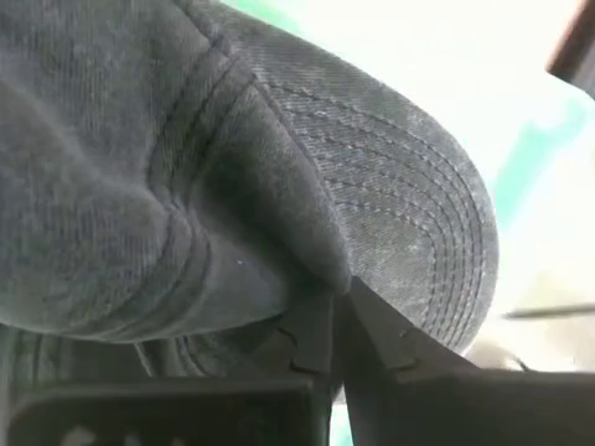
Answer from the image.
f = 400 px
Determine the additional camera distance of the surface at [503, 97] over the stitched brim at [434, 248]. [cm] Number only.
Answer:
8.5
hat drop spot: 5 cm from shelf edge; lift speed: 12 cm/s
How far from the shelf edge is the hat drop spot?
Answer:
5 cm
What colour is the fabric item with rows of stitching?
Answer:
Dark grey
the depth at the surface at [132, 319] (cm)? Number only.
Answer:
8.4
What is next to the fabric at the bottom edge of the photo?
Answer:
The dark gripper
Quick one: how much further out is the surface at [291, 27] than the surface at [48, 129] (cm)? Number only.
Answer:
6.6
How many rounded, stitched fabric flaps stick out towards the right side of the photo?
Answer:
There is one.
